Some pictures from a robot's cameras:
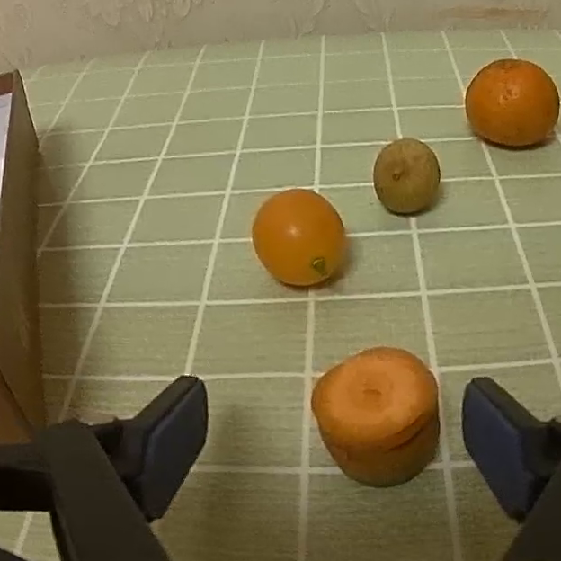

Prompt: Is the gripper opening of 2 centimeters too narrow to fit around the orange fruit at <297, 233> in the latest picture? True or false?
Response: True.

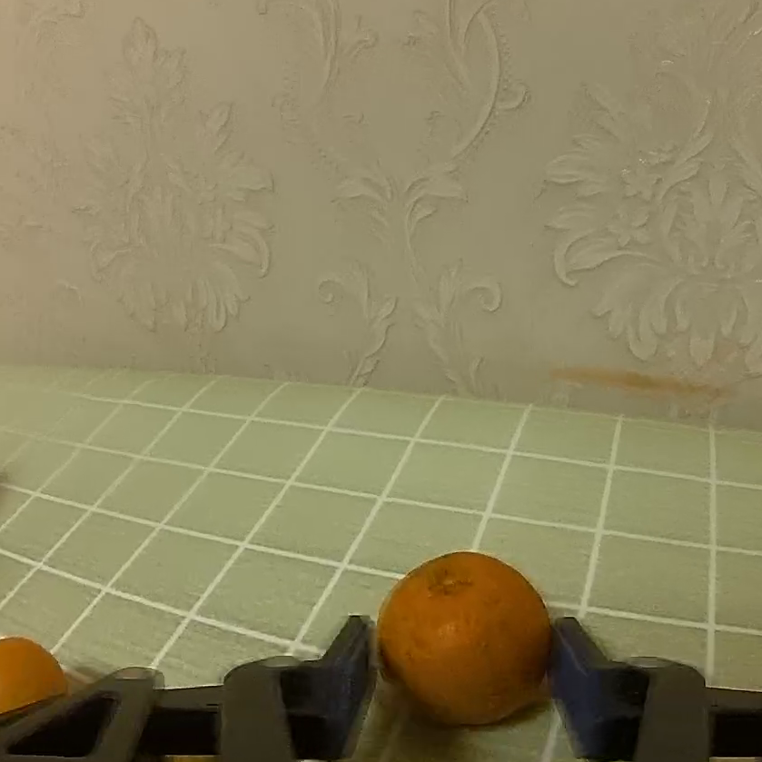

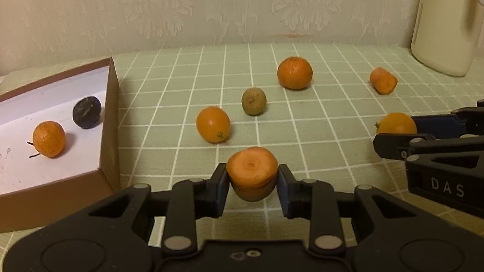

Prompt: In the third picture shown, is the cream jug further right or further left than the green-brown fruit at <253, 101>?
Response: right

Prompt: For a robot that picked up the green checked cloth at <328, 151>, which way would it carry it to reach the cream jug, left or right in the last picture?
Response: right

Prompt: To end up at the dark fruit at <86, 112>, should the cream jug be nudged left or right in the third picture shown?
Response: left

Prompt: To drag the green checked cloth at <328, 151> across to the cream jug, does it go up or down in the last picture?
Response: up

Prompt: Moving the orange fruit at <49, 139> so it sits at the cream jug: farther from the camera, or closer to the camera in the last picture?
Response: farther

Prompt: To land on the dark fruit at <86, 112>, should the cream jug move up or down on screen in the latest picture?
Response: down

